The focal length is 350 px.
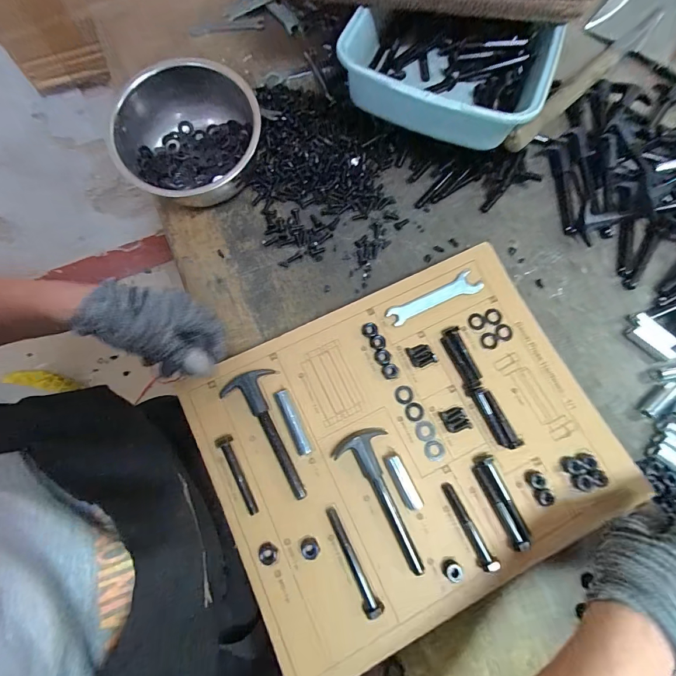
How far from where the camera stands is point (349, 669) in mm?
298

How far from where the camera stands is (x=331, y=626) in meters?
0.307

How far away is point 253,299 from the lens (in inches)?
16.74

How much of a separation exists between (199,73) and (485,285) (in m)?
0.419

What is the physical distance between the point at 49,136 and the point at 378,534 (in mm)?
905

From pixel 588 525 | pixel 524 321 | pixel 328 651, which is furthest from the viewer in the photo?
pixel 524 321

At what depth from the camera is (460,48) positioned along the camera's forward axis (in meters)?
0.479

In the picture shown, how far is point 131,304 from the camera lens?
31.1cm

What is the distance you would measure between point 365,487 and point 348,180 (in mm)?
368

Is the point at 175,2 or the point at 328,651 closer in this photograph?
the point at 328,651

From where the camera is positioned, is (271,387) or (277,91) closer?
(271,387)

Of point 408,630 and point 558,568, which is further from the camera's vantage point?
point 558,568

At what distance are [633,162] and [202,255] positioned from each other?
595 mm

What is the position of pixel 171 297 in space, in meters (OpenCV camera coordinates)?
(-0.155, -0.038, 0.330)

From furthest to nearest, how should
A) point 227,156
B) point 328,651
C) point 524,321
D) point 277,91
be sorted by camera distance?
1. point 277,91
2. point 227,156
3. point 524,321
4. point 328,651

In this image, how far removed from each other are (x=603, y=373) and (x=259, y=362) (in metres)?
0.397

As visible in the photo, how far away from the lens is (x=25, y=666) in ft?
0.510

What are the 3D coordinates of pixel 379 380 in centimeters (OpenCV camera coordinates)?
(4.4, 4.4, 37.1)

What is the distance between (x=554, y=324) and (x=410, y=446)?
0.791 ft

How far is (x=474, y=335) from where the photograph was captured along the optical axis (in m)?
0.389

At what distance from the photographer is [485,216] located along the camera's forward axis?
18.30 inches

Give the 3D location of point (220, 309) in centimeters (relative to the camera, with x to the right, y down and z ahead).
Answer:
(-13.9, -3.4, 41.7)

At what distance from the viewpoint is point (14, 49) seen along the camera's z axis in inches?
22.02
